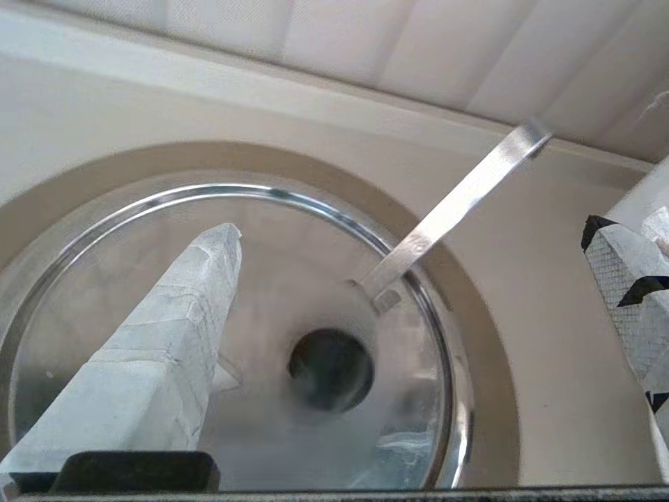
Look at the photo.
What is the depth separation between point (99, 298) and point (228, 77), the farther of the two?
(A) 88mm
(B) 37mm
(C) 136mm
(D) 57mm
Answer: A
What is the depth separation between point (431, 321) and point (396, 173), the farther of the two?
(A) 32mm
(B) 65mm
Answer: B
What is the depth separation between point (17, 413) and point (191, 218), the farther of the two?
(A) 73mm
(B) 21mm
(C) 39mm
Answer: A
